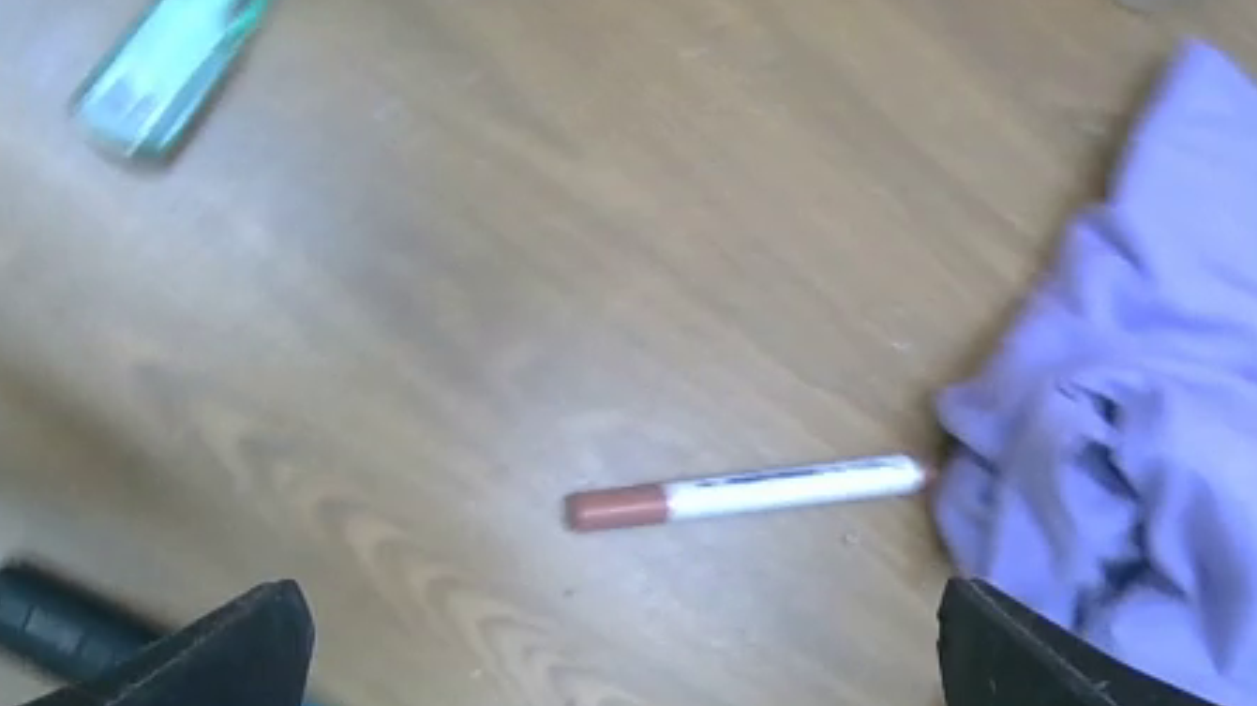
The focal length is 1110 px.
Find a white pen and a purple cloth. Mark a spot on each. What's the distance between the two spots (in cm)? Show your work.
White pen: at (743, 488), depth ≈ 35.8 cm
Purple cloth: at (1247, 513), depth ≈ 32.7 cm
Offset in the image plane ≈ 14.8 cm
Depth offset = 35.8 − 32.7 = 3.1 cm
Total distance = √(offset in the image plane² + depth offset²) = √(14.8² + 3.1²) = 15.1 cm
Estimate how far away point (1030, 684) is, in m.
0.113
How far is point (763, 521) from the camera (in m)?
0.369
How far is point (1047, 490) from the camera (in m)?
0.328
